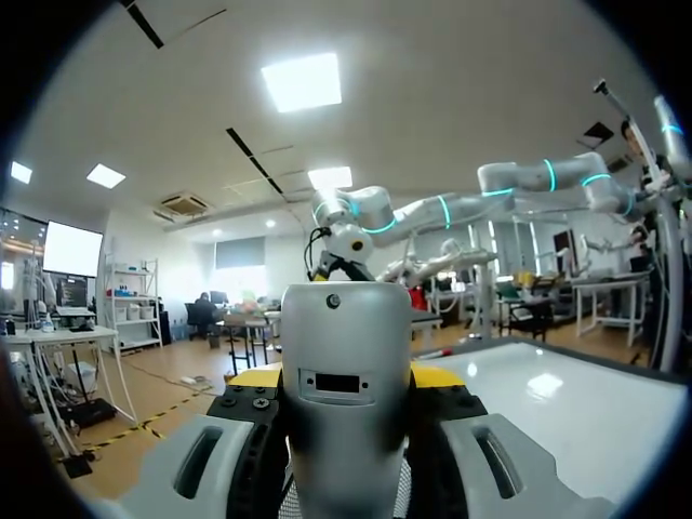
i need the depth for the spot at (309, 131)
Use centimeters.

around 211.7 centimeters

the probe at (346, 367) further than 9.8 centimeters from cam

no

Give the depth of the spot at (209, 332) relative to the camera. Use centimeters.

around 426.3 centimeters

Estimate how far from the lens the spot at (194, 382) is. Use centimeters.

around 191.4 centimeters

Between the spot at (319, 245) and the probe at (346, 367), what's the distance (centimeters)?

around 509.3 centimeters

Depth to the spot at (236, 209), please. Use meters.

around 3.838 meters

